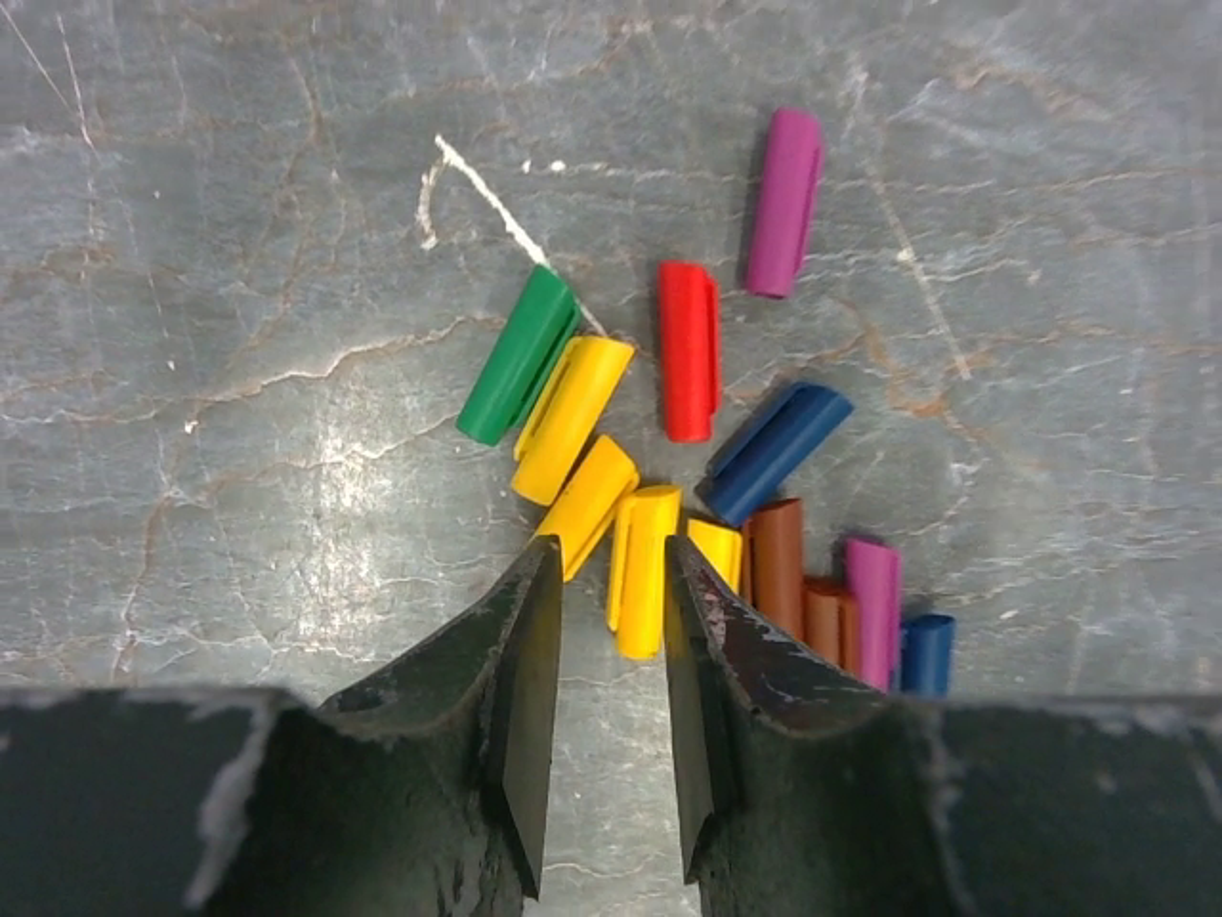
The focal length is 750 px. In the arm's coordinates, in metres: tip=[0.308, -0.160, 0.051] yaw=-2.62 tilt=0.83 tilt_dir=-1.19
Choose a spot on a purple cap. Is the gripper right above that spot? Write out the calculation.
Purple cap: at (795, 138)
Going straight down, the gripper lands at: (595, 533)
Gap right in the picture ≈ 0.046 m
Gap up in the picture ≈ 0.091 m
Picture right, in the arm's axes = (cos(yaw), sin(yaw)) = (cos(-2.62), sin(-2.62)) = (-0.867, -0.498)
Picture up, in the arm's axes = (-sin(yaw), cos(yaw)) = (0.498, -0.867)
Move = gap right × picture right + gap up × picture up = 0.046 × (-0.867, -0.498) + 0.091 × (0.498, -0.867) = (0.005, -0.102) m
Target = tip + move = (0.308, -0.160) + (0.005, -0.102) = (0.313, -0.262) m
Distance to move = √(0.005² + (-0.102)²) = 0.102 m
Lined up (within 0.02 m)? 0.102 ≥ 0.02, so no
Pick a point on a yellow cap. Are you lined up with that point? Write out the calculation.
Yellow cap: at (646, 516)
Going straight down, the gripper lands at: (595, 533)
Gap right in the picture ≈ 0.011 m
Gap up in the picture ≈ 0.004 m
Picture right, in the arm's axes = (cos(yaw), sin(yaw)) = (cos(-2.62), sin(-2.62)) = (-0.867, -0.498)
Picture up, in the arm's axes = (-sin(yaw), cos(yaw)) = (0.498, -0.867)
Move = gap right × picture right + gap up × picture up = 0.011 × (-0.867, -0.498) + 0.004 × (0.498, -0.867) = (-0.008, -0.009) m
Target = tip + move = (0.308, -0.160) + (-0.008, -0.009) = (0.300, -0.169) m
Distance to move = √((-0.008)² + (-0.009)²) = 0.012 m
Lined up (within 0.02 m)? 0.012 < 0.02, so yes
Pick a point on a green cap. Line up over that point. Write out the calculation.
Green cap: at (545, 316)
Going straight down, the gripper lands at: (595, 533)
Gap right in the picture ≈ -0.011 m
Gap up in the picture ≈ 0.050 m
Picture right, in the arm's axes = (cos(yaw), sin(yaw)) = (cos(-2.62), sin(-2.62)) = (-0.867, -0.498)
Picture up, in the arm's axes = (-sin(yaw), cos(yaw)) = (0.498, -0.867)
Move = gap right × picture right + gap up × picture up = -0.011 × (-0.867, -0.498) + 0.050 × (0.498, -0.867) = (0.034, -0.038) m
Target = tip + move = (0.308, -0.160) + (0.034, -0.038) = (0.342, -0.198) m
Distance to move = √(0.034² + (-0.038)²) = 0.051 m
Lined up before the move (within 0.02 m)? 0.051 ≥ 0.02, so no
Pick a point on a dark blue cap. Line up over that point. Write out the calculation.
Dark blue cap: at (799, 419)
Going straight down, the gripper lands at: (595, 533)
Gap right in the picture ≈ 0.049 m
Gap up in the picture ≈ 0.026 m
Picture right, in the arm's axes = (cos(yaw), sin(yaw)) = (cos(-2.62), sin(-2.62)) = (-0.867, -0.498)
Picture up, in the arm's axes = (-sin(yaw), cos(yaw)) = (0.498, -0.867)
Move = gap right × picture right + gap up × picture up = 0.049 × (-0.867, -0.498) + 0.026 × (0.498, -0.867) = (-0.030, -0.047) m
Target = tip + move = (0.308, -0.160) + (-0.030, -0.047) = (0.278, -0.207) m
Distance to move = √((-0.030)² + (-0.047)²) = 0.056 m
Lined up before the move (within 0.02 m)? 0.056 ≥ 0.02, so no
